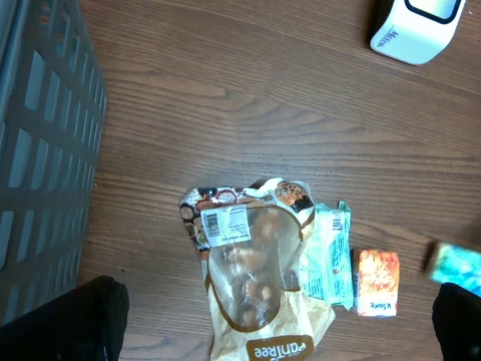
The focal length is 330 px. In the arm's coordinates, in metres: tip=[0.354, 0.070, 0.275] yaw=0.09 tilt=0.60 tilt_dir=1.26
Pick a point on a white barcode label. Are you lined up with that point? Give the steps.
White barcode label: pixel (223, 221)
Spot straight below the gripper: (213, 235)
Error right in the image ~ 0.010 m
Error up in the image ~ 0.015 m
Image right, in the arm's axes = (cos(yaw), sin(yaw)) = (cos(0.09), sin(0.09)) = (0.996, 0.090)
Image up, in the arm's axes = (-sin(yaw), cos(yaw)) = (-0.090, 0.996)
Move = error right * image right + error up * image up = 0.010 * (0.996, 0.090) + 0.015 * (-0.090, 0.996) = (0.009, 0.016) m
New position = tip + move = (0.354, 0.070) + (0.009, 0.016) = (0.363, 0.086) m
Length of the move = sqrt(0.009**2 + 0.016**2) = 0.018 m
Lined up (within 0.02 m)? 0.018 < 0.02, so yes
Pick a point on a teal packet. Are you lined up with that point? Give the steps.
Teal packet: pixel (324, 262)
Spot straight below the gripper: (213, 235)
Error right in the image ~ 0.127 m
Error up in the image ~ -0.032 m
Image right, in the arm's axes = (cos(yaw), sin(yaw)) = (cos(0.09), sin(0.09)) = (0.996, 0.090)
Image up, in the arm's axes = (-sin(yaw), cos(yaw)) = (-0.090, 0.996)
Move = error right * image right + error up * image up = 0.127 * (0.996, 0.090) + (-0.032) * (-0.090, 0.996) = (0.129, -0.020) m
New position = tip + move = (0.354, 0.070) + (0.129, -0.020) = (0.483, 0.050) m
Length of the move = sqrt(0.129**2 + (-0.020)**2) = 0.131 m
Lined up (within 0.02 m)? 0.131 >= 0.02, so no
